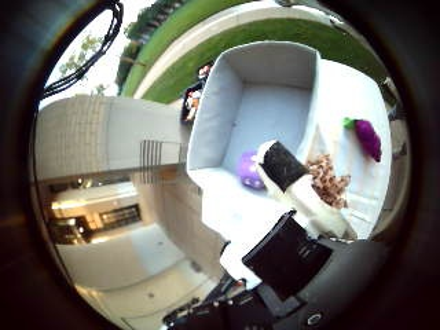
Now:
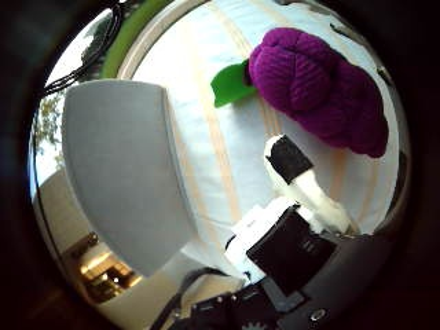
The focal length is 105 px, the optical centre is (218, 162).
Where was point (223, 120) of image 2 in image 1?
[340, 128]
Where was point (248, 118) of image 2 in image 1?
[347, 133]
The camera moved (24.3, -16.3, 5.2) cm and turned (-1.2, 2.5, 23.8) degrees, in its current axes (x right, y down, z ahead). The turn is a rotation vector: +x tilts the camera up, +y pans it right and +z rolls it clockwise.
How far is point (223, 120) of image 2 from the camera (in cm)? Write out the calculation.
In image 1: (340, 128)
Lens distortion: too large to triangulate
Estimated depth ≈ 11.3 cm
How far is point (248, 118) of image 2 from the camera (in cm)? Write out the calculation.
In image 1: (347, 133)
Lens distortion: too large to triangulate
Estimated depth ≈ 9.9 cm
